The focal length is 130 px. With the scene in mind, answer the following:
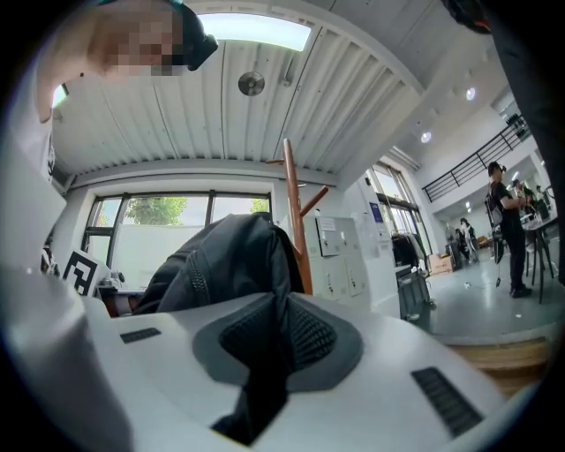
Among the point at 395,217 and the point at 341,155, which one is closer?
the point at 341,155

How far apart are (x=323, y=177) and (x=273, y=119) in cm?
128.1

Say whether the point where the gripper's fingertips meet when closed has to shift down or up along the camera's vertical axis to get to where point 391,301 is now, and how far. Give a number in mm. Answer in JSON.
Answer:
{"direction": "down", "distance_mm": 911}

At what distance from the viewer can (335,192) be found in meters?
2.29

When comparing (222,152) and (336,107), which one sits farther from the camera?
(222,152)

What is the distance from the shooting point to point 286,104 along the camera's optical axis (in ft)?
3.73

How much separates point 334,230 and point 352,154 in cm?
139.9

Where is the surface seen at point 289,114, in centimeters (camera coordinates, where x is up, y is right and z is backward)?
(125.8, 5.7, -124.7)

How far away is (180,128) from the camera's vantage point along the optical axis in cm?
114.5

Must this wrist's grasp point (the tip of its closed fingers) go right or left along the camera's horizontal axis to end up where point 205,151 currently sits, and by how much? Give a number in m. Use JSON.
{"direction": "left", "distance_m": 1.078}

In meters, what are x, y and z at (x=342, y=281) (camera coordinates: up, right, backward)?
(-0.573, 0.596, -1.248)

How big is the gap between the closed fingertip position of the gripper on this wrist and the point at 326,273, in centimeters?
126.6

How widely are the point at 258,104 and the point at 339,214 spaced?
192.2 centimetres

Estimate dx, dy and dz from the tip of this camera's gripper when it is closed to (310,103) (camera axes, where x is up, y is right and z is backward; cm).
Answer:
(138.6, 29.3, -103.3)

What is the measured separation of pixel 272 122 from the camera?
132.9 cm

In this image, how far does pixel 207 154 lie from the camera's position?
158.7cm

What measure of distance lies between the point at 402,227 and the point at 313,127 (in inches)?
155.57

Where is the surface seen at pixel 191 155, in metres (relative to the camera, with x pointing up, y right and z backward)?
(0.997, -1.327, -1.546)

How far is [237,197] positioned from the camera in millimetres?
2017

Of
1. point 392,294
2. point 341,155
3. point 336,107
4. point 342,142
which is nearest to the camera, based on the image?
point 336,107

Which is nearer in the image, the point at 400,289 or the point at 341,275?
the point at 341,275

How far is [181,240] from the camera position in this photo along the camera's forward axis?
5.056 feet

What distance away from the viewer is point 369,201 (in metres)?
2.56

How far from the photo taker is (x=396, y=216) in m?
3.38

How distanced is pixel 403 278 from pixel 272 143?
273.0 centimetres

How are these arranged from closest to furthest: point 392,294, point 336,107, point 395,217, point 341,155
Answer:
point 336,107 → point 392,294 → point 341,155 → point 395,217

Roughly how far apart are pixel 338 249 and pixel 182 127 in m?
2.31
